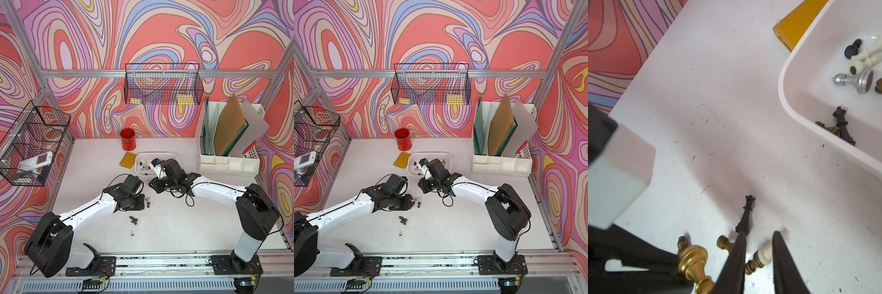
**How far in front of the tool tip does the storage box at (x=783, y=83) sit along the gripper's axis, ignoring sideways offset, in meters?**
0.118 m

**Work out where to send the fingers, relative to themselves, to reach the white knight at (x=765, y=253). Report lengths in meters.**
0.005 m to the right, 0.089 m down, 0.049 m forward

**How much up-down offset separates the storage box at (x=783, y=83) from the TCP's approach line in the tool frame, in meters?**
0.066 m up

**Side of the storage box at (x=783, y=83) with respect to the end effector: left or right?**
right

